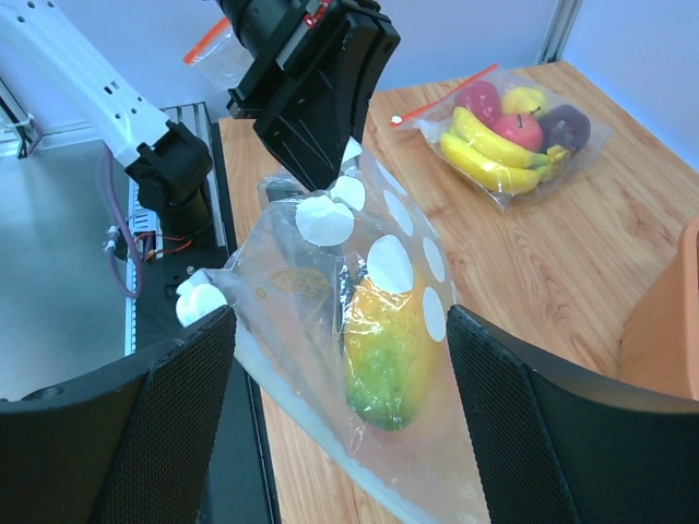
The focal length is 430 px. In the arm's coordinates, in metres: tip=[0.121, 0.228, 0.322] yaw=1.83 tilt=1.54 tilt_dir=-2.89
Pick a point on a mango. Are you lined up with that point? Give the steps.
Mango: pixel (390, 345)
Where the gripper would land if lowered straight down: (343, 382)
Gap right in the image ≈ 0.022 m
Gap up in the image ≈ 0.018 m
Image right, in the arm's axes = (cos(yaw), sin(yaw)) = (cos(1.83), sin(1.83)) = (-0.256, 0.967)
Image up, in the arm's axes = (-sin(yaw), cos(yaw)) = (-0.967, -0.256)
Move = gap right · image right + gap up · image up = 0.022 · (-0.256, 0.967) + 0.018 · (-0.967, -0.256) = (-0.023, 0.017) m
New position = tip + move = (0.121, 0.228) + (-0.023, 0.017) = (0.098, 0.245) m
Length of the move = √((-0.023)² + 0.017²) = 0.029 m
Lined up (within 0.02 m)? 0.029 ≥ 0.02, so no
